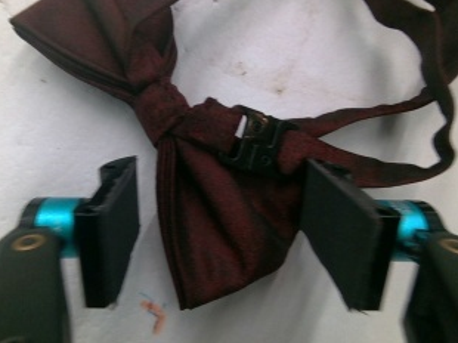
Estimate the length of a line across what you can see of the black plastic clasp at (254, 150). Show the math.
Real span ≈ 1.8 cm
Endpoints: (248, 170), (267, 116)
Apparent span = √((267 - 248)² + (170 - 116)²) = 57 px
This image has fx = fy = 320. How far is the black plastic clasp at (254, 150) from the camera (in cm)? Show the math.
Depth = focal length × real span / apparent span = 320 × 1.8 / 57 = 10.1 cm
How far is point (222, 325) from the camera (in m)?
0.107
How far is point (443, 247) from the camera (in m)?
0.061
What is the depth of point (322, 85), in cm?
12.3
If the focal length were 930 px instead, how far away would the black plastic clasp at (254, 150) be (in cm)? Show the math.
Depth = focal length × real span / apparent span = 930 × 1.8 / 57 = 29.4 cm
